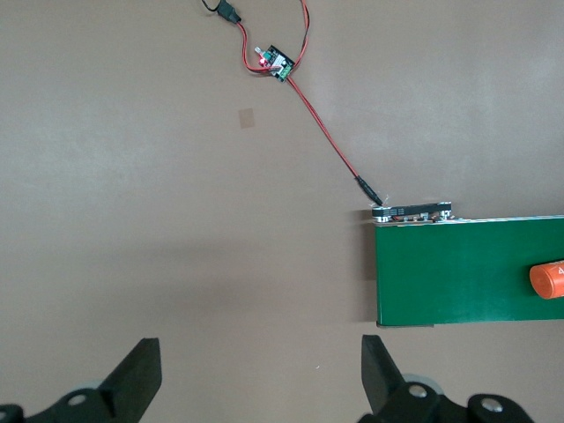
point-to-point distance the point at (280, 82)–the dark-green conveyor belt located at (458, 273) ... 39.5 cm.
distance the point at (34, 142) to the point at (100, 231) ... 18.6 cm.
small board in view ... Yes.
